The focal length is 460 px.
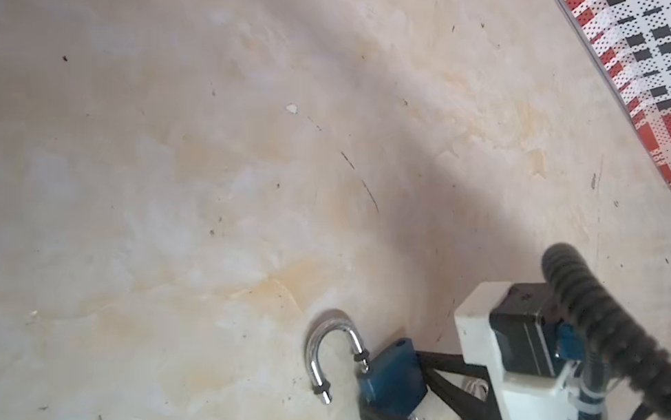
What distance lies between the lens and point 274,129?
27.6cm

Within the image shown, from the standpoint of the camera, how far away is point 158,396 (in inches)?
8.92

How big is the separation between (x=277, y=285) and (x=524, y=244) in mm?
274

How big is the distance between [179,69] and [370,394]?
7.91 inches

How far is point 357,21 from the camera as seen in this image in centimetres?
32.2

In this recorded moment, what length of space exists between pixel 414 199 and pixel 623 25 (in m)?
0.48

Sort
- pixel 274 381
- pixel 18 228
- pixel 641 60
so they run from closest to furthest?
pixel 18 228, pixel 274 381, pixel 641 60

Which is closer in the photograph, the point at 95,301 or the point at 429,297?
the point at 95,301

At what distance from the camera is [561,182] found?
0.49 m

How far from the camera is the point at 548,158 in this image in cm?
47.8

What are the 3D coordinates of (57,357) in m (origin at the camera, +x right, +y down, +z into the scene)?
(-0.109, 0.056, 0.207)

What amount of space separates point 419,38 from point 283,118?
5.74 inches

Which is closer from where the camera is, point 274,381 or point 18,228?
point 18,228

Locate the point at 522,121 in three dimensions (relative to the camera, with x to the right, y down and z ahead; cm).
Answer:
(19.2, -8.4, 45.0)

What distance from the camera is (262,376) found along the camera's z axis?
0.26 meters

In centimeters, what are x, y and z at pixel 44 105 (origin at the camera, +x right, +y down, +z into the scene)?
(-11.5, -4.0, 21.2)

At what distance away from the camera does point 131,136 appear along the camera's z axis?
0.23 meters

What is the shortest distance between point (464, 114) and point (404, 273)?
0.15 m

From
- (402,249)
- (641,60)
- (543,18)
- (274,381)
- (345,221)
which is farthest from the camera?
(641,60)

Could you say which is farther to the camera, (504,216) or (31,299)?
(504,216)

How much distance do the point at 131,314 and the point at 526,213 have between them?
357mm

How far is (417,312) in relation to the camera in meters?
0.33

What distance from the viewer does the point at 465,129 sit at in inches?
15.30
